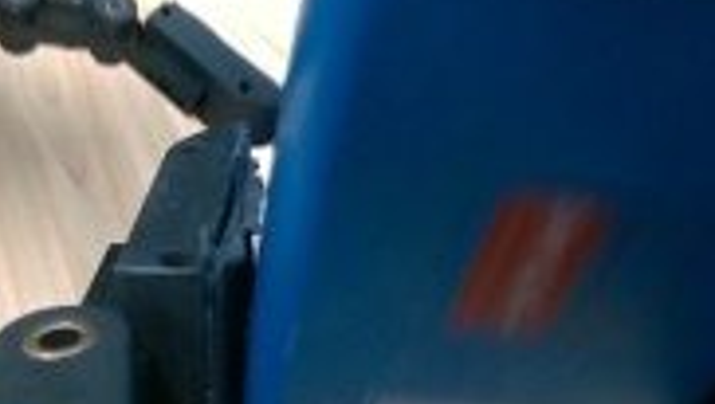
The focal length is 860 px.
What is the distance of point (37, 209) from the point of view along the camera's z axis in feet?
1.043

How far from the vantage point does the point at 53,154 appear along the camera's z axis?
1.107 ft

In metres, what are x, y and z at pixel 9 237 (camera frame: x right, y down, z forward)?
(-0.127, 0.013, 0.308)

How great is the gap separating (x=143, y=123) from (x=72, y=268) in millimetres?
78

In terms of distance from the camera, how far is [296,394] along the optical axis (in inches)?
2.47

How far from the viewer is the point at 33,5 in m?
0.198

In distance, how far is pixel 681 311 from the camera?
5.6 cm

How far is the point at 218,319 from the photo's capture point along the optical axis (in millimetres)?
73

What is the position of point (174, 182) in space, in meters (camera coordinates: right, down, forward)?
(-0.019, -0.002, 0.088)

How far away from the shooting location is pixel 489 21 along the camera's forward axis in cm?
4.0

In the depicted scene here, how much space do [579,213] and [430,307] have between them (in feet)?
0.039

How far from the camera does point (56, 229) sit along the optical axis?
314 millimetres

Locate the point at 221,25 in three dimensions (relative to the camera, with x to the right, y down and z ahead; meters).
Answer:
(-0.066, -0.086, 0.407)

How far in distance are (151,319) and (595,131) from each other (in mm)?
42

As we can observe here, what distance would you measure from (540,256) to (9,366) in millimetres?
40

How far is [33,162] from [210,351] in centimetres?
28.7

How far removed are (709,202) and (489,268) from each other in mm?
13

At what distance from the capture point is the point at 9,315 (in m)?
0.287
